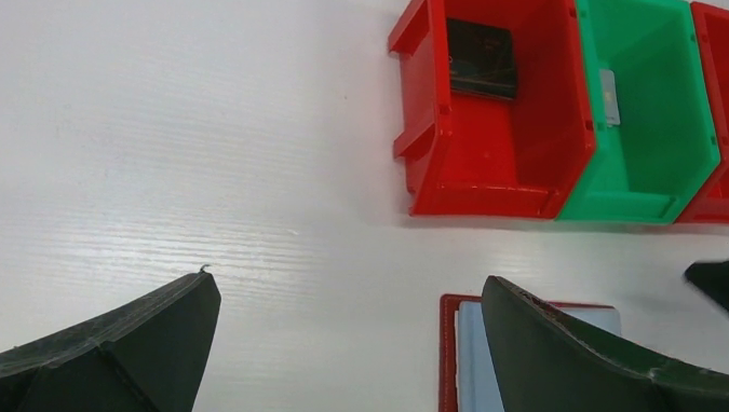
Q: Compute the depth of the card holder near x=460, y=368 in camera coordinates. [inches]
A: 13.0 in.
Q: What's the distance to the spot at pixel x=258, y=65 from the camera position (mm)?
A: 347 mm.
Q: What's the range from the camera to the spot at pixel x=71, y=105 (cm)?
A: 30.0 cm.
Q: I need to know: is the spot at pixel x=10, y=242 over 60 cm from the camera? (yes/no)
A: No.
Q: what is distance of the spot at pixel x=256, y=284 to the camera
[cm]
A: 30.7 cm.
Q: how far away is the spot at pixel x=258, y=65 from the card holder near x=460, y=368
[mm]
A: 264 mm.
